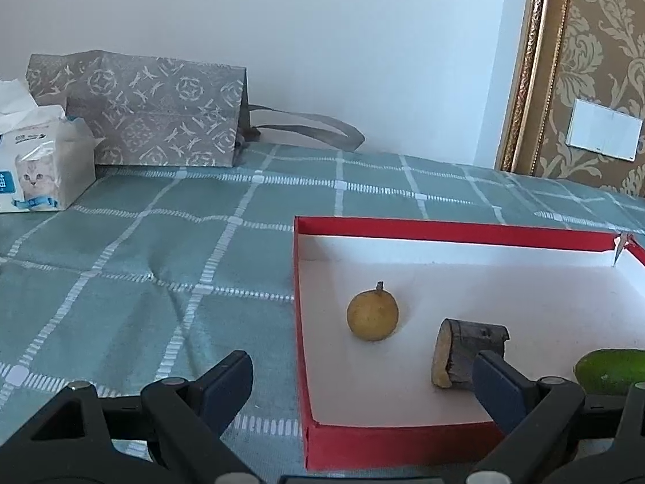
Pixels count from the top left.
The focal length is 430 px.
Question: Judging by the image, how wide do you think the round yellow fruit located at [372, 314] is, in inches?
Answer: 1.2 in

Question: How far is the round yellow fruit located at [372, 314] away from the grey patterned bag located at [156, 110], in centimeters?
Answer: 36.4 cm

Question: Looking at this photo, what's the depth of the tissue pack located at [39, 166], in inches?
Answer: 11.9 in

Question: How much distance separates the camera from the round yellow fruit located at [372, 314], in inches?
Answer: 9.4 in

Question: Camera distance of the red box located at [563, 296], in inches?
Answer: 12.6 in

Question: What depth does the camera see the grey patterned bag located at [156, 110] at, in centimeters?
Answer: 42.8 cm

